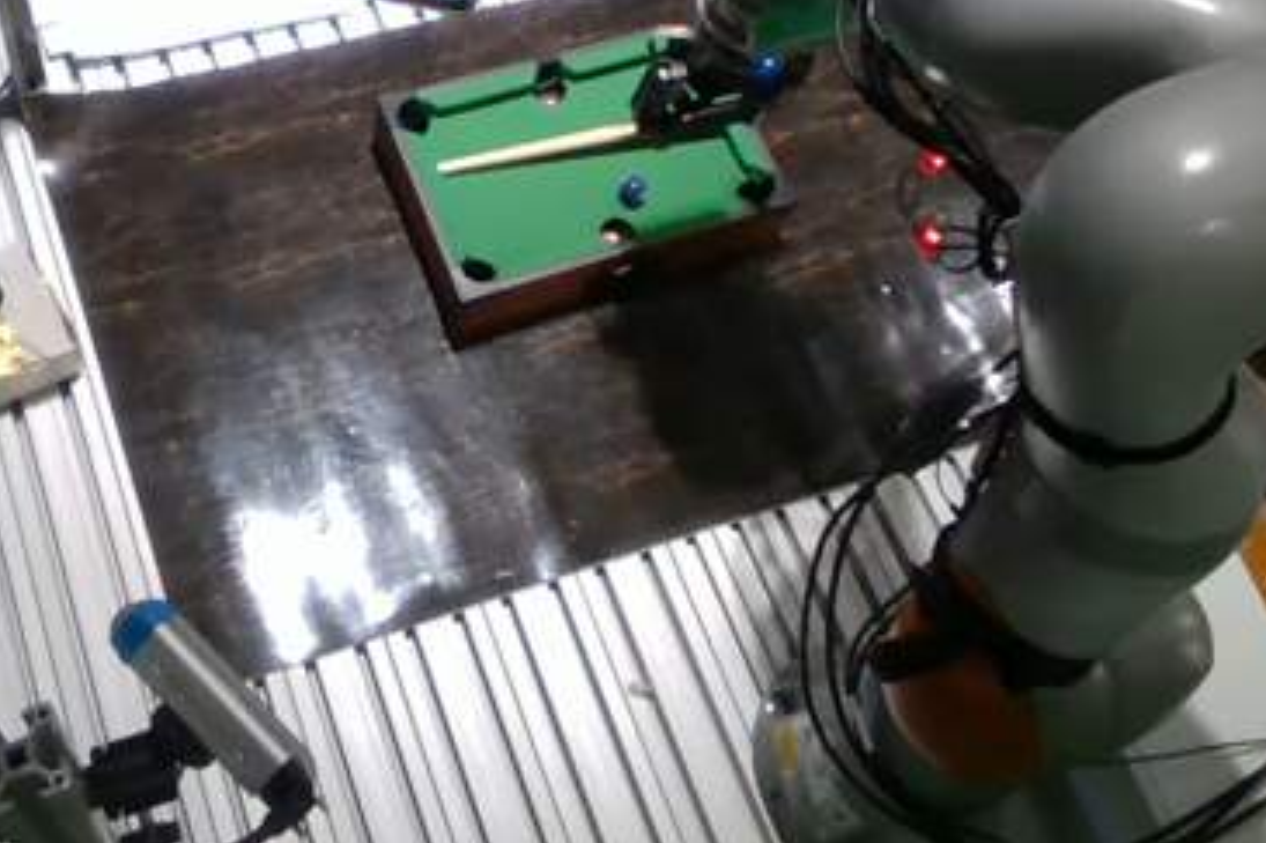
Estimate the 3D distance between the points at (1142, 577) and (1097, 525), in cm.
4.2
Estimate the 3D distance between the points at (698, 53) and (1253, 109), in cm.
55.1
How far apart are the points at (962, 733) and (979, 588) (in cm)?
9.4
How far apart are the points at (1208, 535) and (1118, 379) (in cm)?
15.1
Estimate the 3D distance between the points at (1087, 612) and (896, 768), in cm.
18.4
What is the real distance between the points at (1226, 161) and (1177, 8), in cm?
13.2
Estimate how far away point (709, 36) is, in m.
1.202
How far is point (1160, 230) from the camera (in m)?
0.696
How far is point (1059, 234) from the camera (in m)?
0.729
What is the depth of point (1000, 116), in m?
0.871
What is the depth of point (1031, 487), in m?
0.881
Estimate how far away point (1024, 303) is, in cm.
77.0
